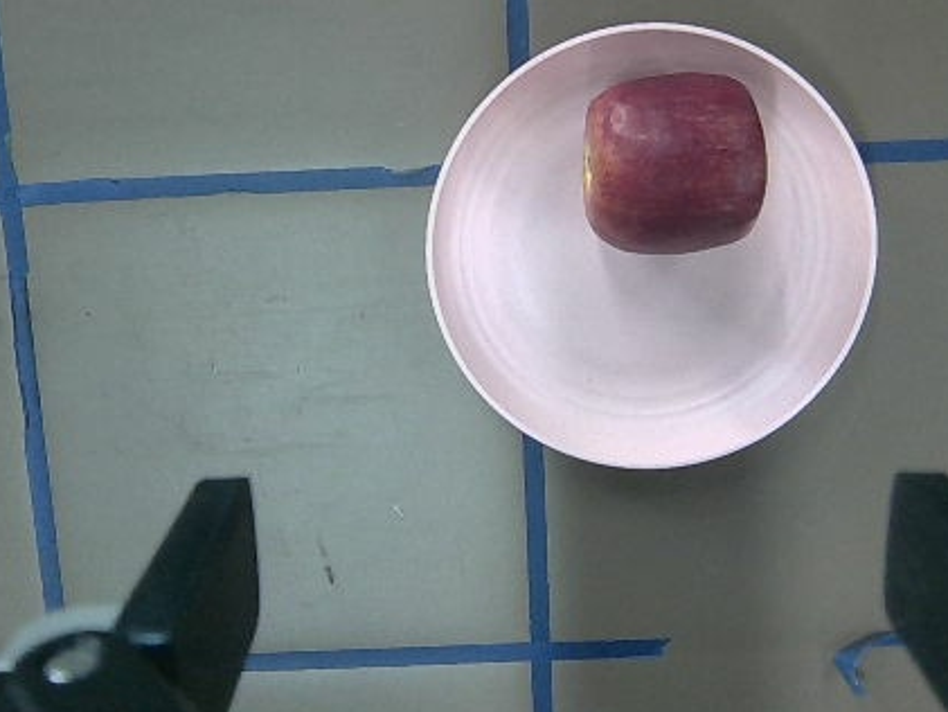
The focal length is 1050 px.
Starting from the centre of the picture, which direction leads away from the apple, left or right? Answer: left
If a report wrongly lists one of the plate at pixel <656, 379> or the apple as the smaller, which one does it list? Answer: the plate
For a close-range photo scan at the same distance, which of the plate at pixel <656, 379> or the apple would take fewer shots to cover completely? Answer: the apple
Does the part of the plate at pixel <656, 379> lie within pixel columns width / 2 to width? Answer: yes
